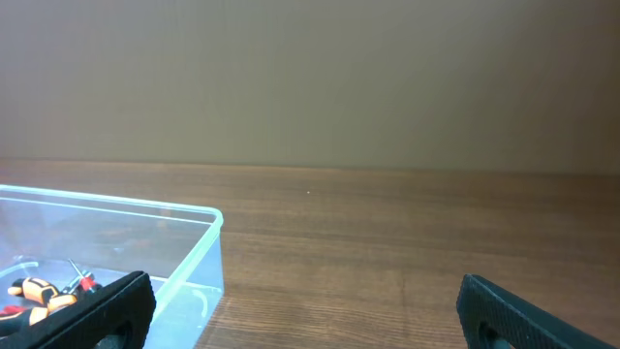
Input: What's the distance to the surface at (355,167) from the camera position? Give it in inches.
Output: ~25.3 inches
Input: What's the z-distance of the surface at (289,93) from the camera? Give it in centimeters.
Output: ~59.4 centimeters
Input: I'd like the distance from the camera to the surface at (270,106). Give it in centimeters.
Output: ~60.8 centimeters
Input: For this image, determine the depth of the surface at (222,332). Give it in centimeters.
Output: ~29.9 centimeters
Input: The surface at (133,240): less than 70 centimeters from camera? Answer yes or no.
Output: Yes
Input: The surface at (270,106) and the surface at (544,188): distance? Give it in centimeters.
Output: ~51.8 centimeters
